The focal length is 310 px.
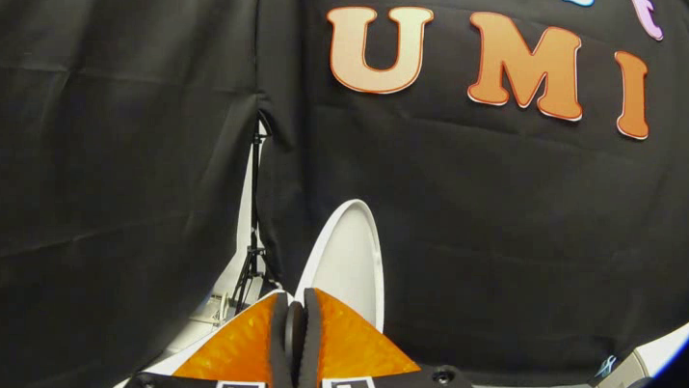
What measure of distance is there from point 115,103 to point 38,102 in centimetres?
23.9

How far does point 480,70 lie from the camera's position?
0.852 m

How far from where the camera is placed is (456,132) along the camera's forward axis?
0.936 m

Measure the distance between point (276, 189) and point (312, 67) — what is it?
2.022 feet

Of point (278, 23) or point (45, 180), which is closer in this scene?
point (45, 180)

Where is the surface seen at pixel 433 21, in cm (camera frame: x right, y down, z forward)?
(32.6, -64.0, 85.8)

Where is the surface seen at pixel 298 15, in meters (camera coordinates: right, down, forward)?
(-0.161, -0.817, 1.047)

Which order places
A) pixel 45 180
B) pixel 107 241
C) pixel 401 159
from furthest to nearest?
1. pixel 401 159
2. pixel 107 241
3. pixel 45 180

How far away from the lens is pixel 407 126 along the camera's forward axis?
3.270ft

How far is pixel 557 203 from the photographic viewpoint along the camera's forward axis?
2.787 feet

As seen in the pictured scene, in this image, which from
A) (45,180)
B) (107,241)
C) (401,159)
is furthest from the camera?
(401,159)

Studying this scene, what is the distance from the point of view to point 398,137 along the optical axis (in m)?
1.016

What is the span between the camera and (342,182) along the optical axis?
3.752 feet

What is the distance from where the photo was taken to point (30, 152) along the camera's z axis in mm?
418

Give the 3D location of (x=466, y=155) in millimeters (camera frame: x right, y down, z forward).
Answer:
(399, -129, 941)

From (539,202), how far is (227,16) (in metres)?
1.309

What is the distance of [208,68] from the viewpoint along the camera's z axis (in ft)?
2.984

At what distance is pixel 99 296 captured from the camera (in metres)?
0.739

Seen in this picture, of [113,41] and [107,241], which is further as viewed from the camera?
[107,241]

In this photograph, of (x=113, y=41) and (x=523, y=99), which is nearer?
(x=113, y=41)

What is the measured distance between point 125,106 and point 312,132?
68.9cm

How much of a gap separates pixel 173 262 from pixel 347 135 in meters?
0.881

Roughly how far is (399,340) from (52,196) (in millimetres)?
1392
